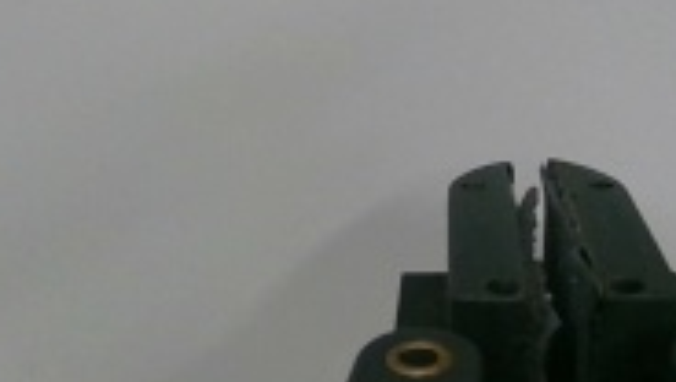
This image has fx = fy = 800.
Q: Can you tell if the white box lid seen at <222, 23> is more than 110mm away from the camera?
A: Yes
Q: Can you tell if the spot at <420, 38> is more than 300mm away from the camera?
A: No
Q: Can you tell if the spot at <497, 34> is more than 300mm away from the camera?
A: No
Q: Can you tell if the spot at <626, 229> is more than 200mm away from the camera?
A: No
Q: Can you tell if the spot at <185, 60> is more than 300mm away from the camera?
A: No
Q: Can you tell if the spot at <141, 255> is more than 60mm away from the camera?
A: Yes
